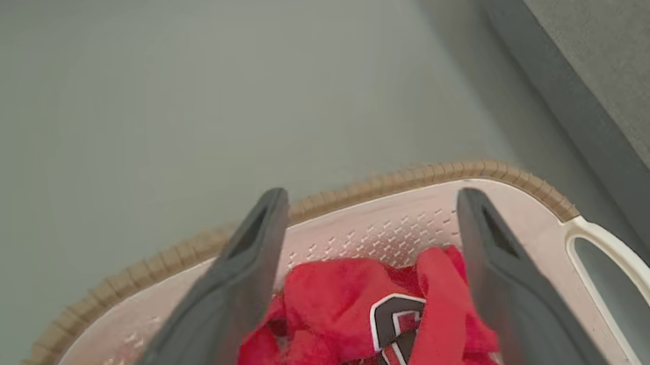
Input: how far behind the clothing seen at (369, 345), depth-wise, is point (614, 105)? Round it.
Output: About 0.09 m
Input: Camera-to-point (372, 35) range? Round it.
Output: About 0.48 m
Input: camera to point (554, 200) distance pls
Round it.
Output: About 0.25 m
